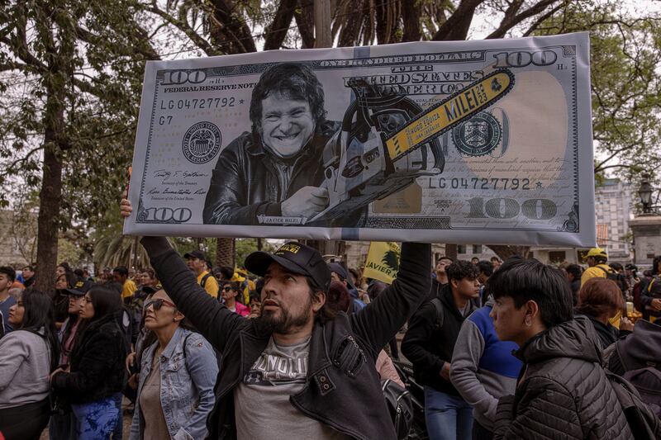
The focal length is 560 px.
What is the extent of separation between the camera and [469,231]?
2.46 m

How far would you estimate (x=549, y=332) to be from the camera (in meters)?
2.07

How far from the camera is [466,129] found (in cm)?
251

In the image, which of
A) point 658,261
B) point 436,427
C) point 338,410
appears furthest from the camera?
point 658,261

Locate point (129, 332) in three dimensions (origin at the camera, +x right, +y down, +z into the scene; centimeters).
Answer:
(-214, 120, 600)

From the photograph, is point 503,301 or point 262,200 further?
point 262,200

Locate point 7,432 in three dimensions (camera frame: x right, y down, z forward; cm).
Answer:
(-242, 159, 423)

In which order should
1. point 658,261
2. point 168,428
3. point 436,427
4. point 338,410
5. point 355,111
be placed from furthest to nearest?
point 658,261, point 436,427, point 168,428, point 355,111, point 338,410

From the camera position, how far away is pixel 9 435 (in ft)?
13.9

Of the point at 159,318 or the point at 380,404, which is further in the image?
the point at 159,318

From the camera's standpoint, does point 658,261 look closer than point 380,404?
No

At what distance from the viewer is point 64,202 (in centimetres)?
1072

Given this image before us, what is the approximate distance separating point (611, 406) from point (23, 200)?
13167 mm

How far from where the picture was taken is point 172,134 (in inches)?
117

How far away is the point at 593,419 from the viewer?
6.10 ft

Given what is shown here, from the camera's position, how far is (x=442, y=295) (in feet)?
15.6

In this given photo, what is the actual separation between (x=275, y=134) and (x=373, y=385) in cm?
128

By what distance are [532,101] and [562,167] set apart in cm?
32

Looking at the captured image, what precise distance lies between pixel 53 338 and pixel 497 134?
3.97 m

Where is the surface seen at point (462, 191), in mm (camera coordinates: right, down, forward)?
(583, -128, 2496)

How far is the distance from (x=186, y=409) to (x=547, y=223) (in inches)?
92.7

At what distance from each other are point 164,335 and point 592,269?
5728 mm

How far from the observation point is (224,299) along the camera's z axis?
27.2 ft
